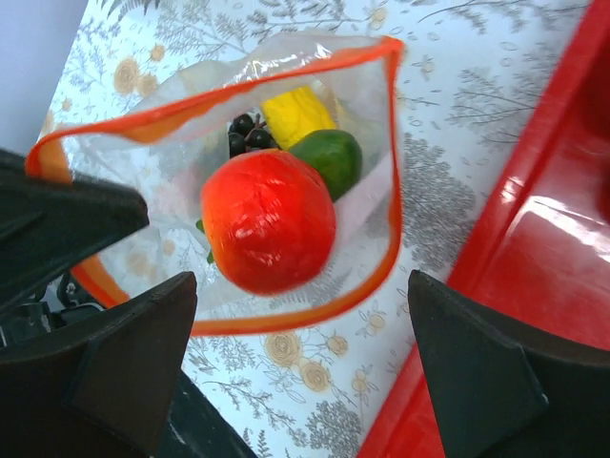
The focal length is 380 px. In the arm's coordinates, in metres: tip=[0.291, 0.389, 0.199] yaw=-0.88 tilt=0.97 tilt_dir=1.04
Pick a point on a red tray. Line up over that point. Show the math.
Red tray: pixel (535, 260)
Going straight down, the gripper lands at: (400, 260)
Error right in the picture ≈ 0.096 m
Error up in the picture ≈ 0.003 m
Picture right, in the arm's axes = (cos(yaw), sin(yaw)) = (cos(-0.88), sin(-0.88)) = (0.637, -0.771)
Picture up, in the arm's axes = (-sin(yaw), cos(yaw)) = (0.771, 0.637)
Move = error right * picture right + error up * picture up = 0.096 * (0.637, -0.771) + 0.003 * (0.771, 0.637) = (0.063, -0.072) m
Goal = tip + move = (0.291, 0.389) + (0.063, -0.072) = (0.354, 0.317) m
Length of the move = sqrt(0.063^2 + (-0.072)^2) = 0.096 m
Already lined up (within 0.02 m)? 0.096 >= 0.02, so no
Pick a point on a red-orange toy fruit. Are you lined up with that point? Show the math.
Red-orange toy fruit: pixel (270, 219)
Going straight down, the gripper lands at: (400, 260)
Error right in the picture ≈ -0.016 m
Error up in the picture ≈ 0.025 m
Picture right, in the arm's axes = (cos(yaw), sin(yaw)) = (cos(-0.88), sin(-0.88)) = (0.637, -0.771)
Picture up, in the arm's axes = (-sin(yaw), cos(yaw)) = (0.771, 0.637)
Move = error right * picture right + error up * picture up = -0.016 * (0.637, -0.771) + 0.025 * (0.771, 0.637) = (0.009, 0.028) m
Goal = tip + move = (0.291, 0.389) + (0.009, 0.028) = (0.300, 0.417) m
Length of the move = sqrt(0.009^2 + 0.028^2) = 0.029 m
Lined up (within 0.02 m)? 0.029 >= 0.02, so no
